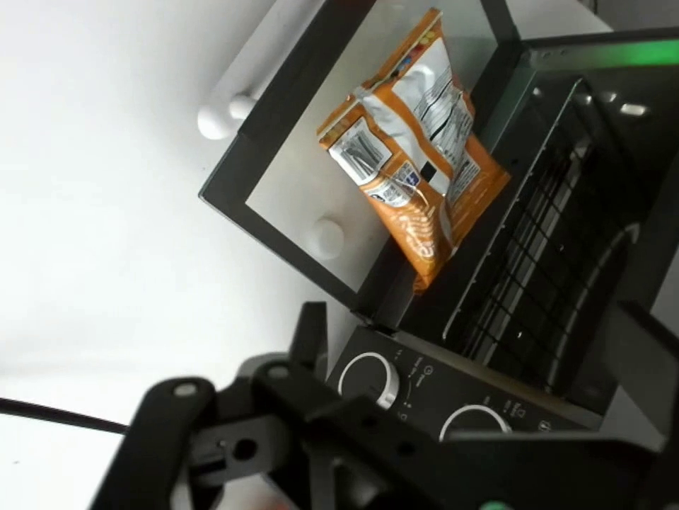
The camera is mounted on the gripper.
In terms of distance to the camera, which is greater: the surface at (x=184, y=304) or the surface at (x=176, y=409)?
The surface at (x=184, y=304).

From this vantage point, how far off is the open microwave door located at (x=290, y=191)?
0.314 m.

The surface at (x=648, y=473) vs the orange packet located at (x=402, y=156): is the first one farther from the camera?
No.

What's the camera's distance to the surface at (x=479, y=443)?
0.093 m.

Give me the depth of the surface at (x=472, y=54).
0.410 m.

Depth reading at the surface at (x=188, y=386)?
0.109 m.

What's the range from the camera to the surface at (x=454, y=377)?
0.329 m.

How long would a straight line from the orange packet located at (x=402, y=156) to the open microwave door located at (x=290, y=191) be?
0.074 m.

